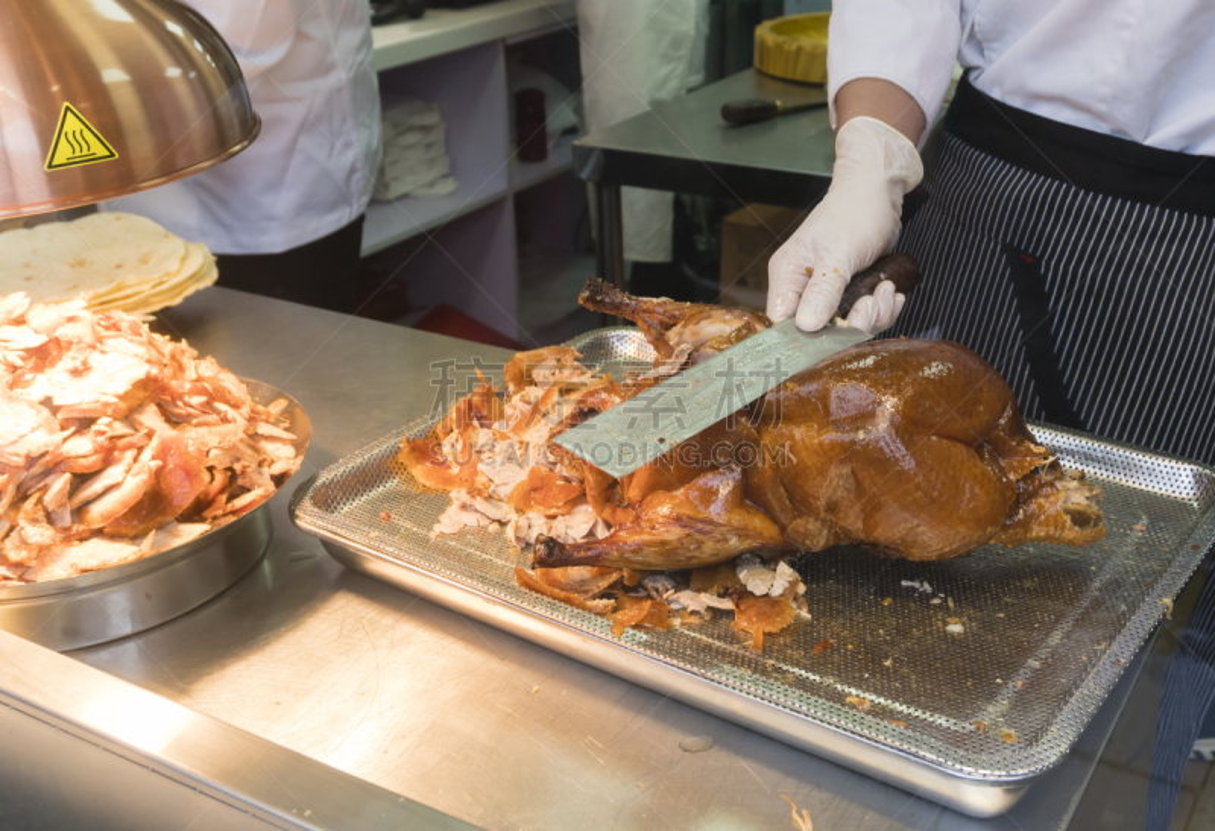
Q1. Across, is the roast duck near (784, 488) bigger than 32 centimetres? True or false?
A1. False.

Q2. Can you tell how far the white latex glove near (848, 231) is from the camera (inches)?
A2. Looks like 41.4 inches.

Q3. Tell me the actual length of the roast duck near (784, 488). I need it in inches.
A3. It comes to about 18.9 inches.

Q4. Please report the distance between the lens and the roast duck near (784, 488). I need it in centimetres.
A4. Looks like 90.0 centimetres.

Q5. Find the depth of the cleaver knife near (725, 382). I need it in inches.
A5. Around 35.1 inches.

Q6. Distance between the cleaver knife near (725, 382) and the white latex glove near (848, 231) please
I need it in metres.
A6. The distance is about 0.239 metres.

